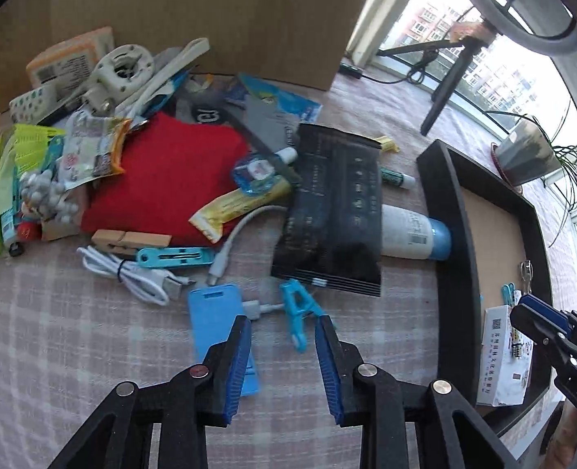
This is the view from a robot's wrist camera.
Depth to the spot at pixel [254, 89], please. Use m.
0.244 m
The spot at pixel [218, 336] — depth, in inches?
5.9 in
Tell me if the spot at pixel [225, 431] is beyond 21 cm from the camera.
no
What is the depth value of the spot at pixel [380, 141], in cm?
25.7 cm
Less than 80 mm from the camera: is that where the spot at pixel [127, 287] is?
no
